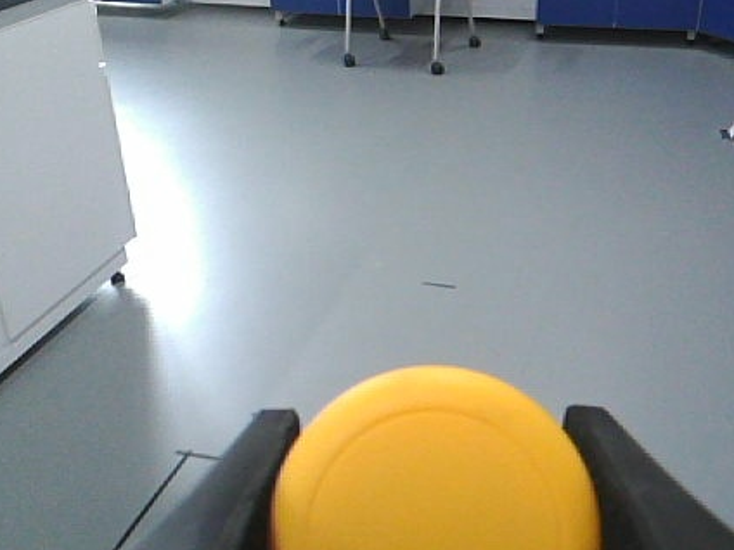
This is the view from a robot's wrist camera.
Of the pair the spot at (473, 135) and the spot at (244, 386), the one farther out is the spot at (473, 135).
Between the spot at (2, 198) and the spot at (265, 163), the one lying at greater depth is the spot at (265, 163).
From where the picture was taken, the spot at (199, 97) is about 3.7 m away.
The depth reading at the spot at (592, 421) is 0.1 m.
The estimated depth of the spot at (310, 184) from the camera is 2.8 m.
